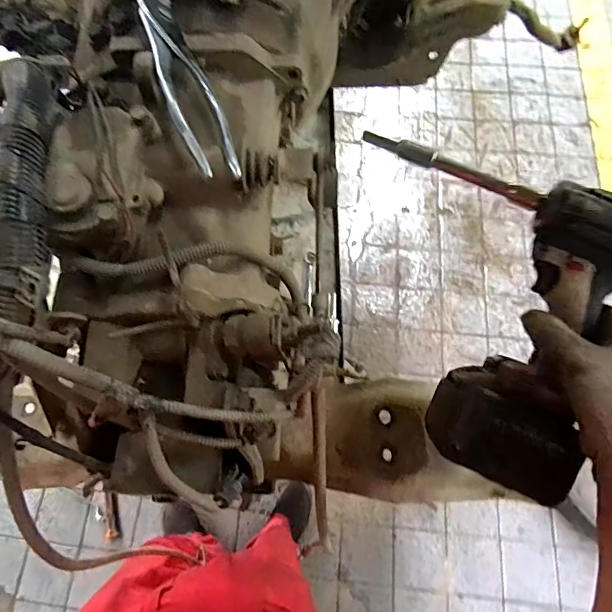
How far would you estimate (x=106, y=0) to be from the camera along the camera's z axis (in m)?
0.37

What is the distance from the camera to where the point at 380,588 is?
1304 mm

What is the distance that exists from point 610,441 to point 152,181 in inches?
15.95

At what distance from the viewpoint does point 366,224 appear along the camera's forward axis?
1668 millimetres

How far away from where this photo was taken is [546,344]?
40.6 cm

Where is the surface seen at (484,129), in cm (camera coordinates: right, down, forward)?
(72.9, -72.2, 180.9)

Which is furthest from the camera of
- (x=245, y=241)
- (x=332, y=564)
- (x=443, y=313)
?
(x=443, y=313)

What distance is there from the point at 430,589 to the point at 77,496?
109.0 centimetres

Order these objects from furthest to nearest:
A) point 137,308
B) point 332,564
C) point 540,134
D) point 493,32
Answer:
1. point 493,32
2. point 540,134
3. point 332,564
4. point 137,308

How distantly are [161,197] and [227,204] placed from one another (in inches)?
2.02

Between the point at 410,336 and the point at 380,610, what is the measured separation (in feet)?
2.64

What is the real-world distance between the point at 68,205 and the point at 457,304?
1463 millimetres

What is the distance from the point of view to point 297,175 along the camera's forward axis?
0.37 metres

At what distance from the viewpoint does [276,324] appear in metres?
0.30

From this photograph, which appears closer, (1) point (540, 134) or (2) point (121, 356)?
(2) point (121, 356)

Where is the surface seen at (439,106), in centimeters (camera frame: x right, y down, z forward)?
(56.0, -84.0, 185.1)

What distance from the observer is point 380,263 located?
1.63 m

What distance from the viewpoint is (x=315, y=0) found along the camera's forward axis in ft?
1.33

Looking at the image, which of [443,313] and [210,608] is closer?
[210,608]

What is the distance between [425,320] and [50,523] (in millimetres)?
1349

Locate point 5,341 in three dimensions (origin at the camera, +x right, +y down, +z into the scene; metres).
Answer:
(-0.161, 0.019, 0.231)

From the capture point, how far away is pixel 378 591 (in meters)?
1.30

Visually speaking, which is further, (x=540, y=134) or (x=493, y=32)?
(x=493, y=32)
